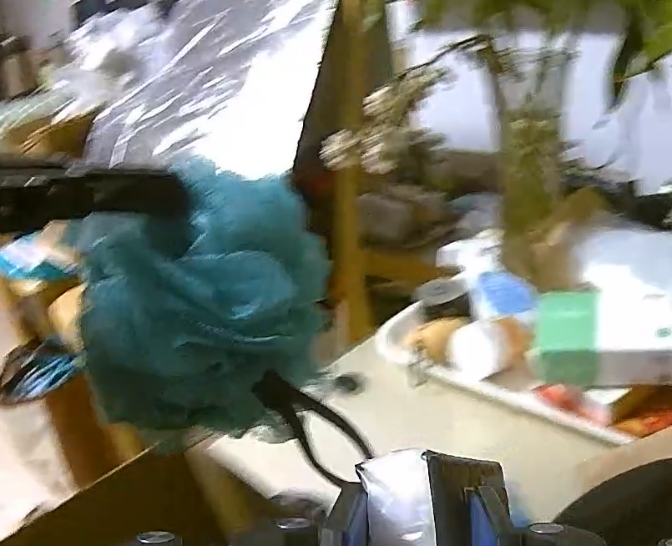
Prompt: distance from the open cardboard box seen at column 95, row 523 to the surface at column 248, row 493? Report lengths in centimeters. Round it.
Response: 9 cm.

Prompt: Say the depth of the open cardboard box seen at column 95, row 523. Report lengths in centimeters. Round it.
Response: 31 cm.

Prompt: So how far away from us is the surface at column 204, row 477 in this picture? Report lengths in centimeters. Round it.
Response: 33 cm.

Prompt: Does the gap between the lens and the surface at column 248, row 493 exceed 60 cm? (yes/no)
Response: No.

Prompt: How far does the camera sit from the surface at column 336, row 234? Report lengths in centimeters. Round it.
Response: 98 cm.

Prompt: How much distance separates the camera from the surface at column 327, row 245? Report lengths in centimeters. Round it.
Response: 97 cm.

